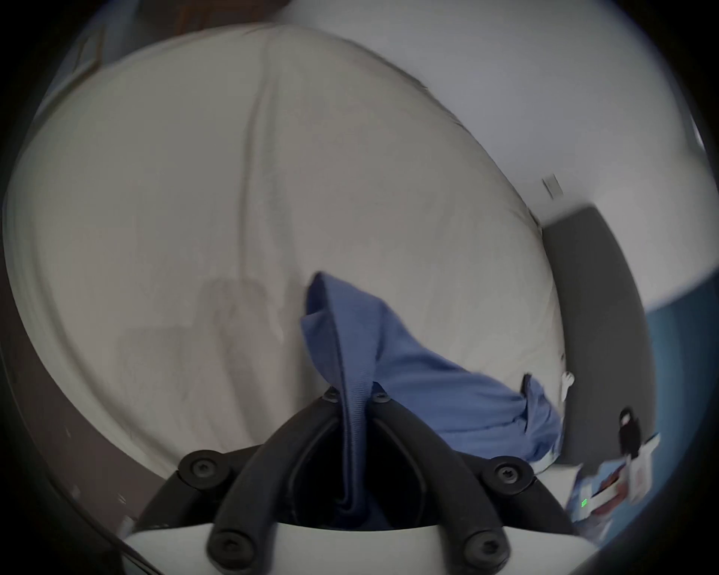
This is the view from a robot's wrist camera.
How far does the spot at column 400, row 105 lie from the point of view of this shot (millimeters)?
490
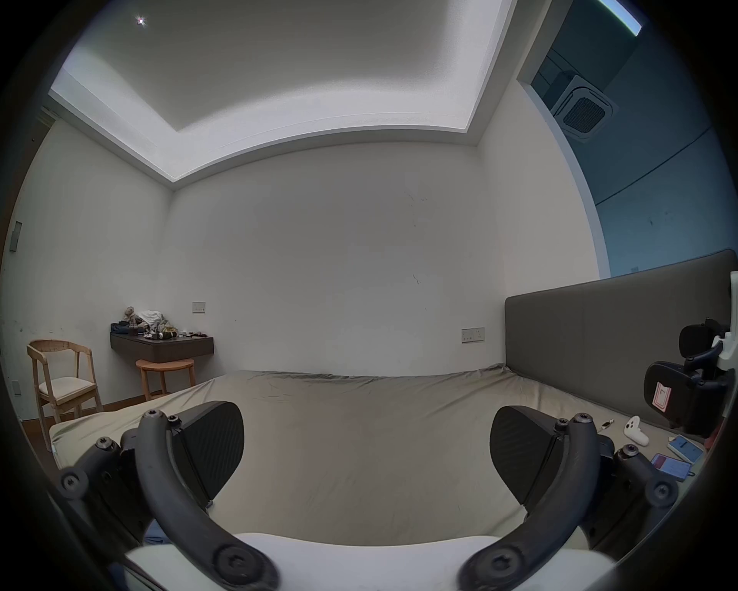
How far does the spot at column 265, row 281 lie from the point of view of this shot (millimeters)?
1527
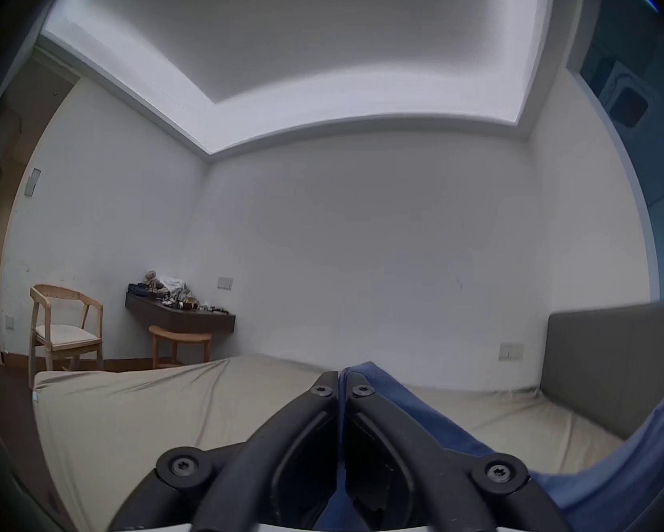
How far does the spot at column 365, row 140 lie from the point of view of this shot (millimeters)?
1702
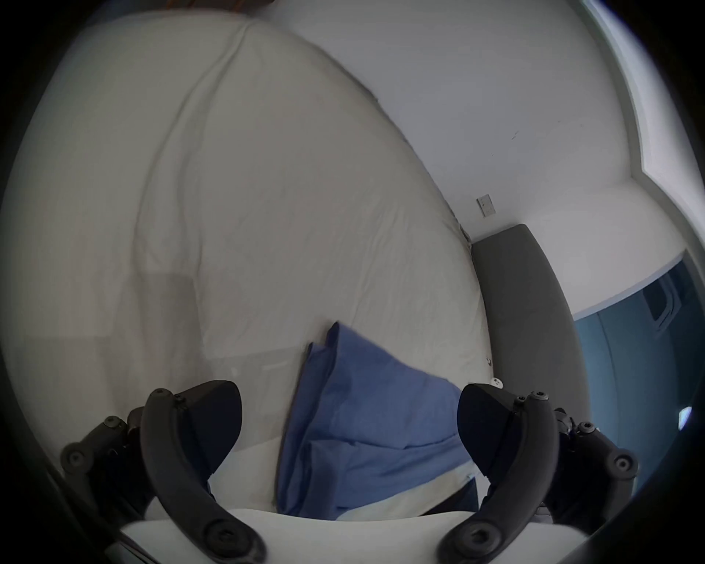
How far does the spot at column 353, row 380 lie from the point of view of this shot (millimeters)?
169
